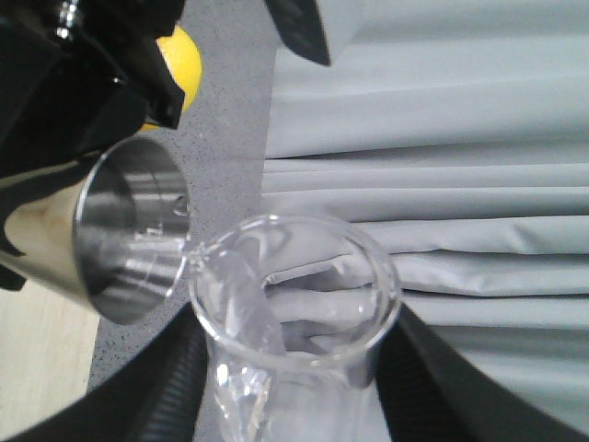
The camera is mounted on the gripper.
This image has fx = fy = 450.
[INFO] sensor-to-spot at (548, 59) distance: 652 mm
[INFO] depth reading for the grey curtain at (443, 138): 630 mm
[INFO] depth to the spot at (274, 44): 717 mm
[INFO] more remote of the spot at (488, 53) and the spot at (80, 411): The spot at (488, 53)
[INFO] direct distance the spot at (488, 53)–the grey curtain at (443, 138): 158 mm
